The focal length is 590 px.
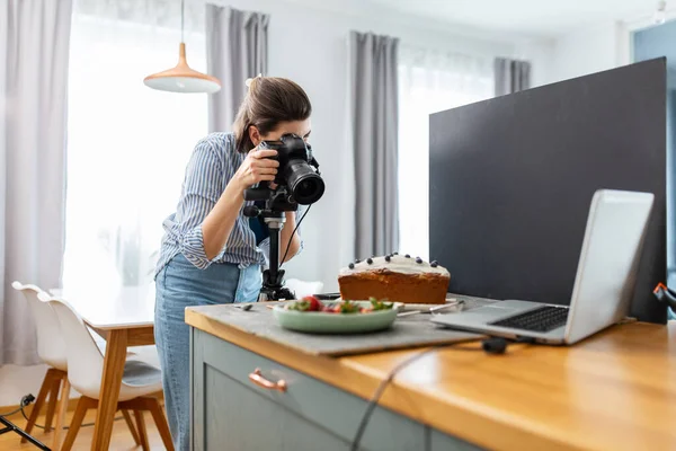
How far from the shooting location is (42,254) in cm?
294

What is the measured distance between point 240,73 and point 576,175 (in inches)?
104

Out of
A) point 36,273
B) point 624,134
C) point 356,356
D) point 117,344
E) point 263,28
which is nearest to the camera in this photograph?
point 356,356

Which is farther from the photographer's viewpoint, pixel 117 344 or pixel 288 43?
pixel 288 43

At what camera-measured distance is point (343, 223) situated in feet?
12.7

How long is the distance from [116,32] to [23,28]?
0.45 m

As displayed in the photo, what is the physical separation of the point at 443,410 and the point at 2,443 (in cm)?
258

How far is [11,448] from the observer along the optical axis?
2424mm

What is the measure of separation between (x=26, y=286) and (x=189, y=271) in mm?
1272

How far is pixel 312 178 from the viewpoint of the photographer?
1123 mm

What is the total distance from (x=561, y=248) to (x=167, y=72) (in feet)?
6.25

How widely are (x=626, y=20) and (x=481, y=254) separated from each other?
3771 mm

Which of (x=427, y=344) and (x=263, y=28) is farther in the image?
(x=263, y=28)

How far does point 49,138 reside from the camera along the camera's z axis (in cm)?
295

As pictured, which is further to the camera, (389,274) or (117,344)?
(117,344)

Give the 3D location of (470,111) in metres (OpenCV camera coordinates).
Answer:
(0.30, -0.26, 1.34)

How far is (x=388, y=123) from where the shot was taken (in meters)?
3.95

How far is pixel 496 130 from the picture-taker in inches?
50.2

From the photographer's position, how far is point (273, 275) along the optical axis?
1.21m

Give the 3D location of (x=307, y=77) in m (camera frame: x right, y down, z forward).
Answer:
(-0.20, -0.96, 3.82)

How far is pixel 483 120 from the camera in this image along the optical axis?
4.27 ft

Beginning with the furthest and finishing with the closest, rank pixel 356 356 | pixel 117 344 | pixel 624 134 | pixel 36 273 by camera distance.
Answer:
pixel 36 273
pixel 117 344
pixel 624 134
pixel 356 356

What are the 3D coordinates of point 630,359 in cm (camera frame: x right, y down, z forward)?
(34, 16, 69)
